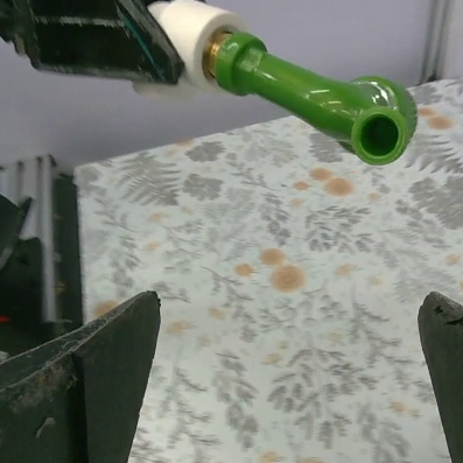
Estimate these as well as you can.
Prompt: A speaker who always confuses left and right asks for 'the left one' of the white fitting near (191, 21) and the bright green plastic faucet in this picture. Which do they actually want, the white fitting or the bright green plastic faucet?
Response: The bright green plastic faucet

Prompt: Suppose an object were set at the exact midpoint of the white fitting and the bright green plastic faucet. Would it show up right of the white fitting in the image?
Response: Yes

